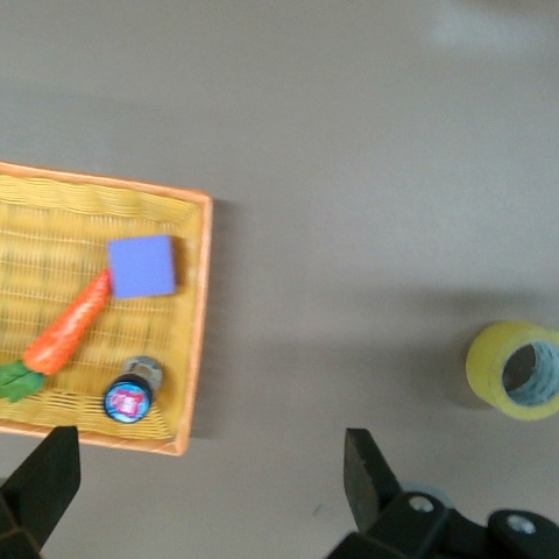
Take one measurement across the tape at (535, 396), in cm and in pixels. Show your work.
Real size ≈ 10.9 cm
Opposite edges: (508, 415), (536, 325)
Apparent size = √((536 - 508)² + (415 - 325)²) = 94 px
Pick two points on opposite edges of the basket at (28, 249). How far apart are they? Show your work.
Real size ≈ 27.7 cm
Opposite edges: (9, 431), (42, 169)
Apparent size = √((42 - 9)² + (431 - 169)²) = 264 px
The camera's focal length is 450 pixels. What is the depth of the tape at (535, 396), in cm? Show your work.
Depth = focal length × real size / apparent size = 450 × 10.9 / 94 = 52.2 cm
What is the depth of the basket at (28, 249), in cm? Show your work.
Depth = focal length × real size / apparent size = 450 × 27.7 / 264 = 47.2 cm
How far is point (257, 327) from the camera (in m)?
0.542
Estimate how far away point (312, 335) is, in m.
0.547
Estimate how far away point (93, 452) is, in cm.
55.2
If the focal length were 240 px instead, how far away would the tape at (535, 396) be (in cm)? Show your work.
Depth = focal length × real size / apparent size = 240 × 10.9 / 94 = 27.8 cm
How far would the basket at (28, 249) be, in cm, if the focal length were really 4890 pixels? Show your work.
Depth = focal length × real size / apparent size = 4890 × 27.7 / 264 = 513.1 cm
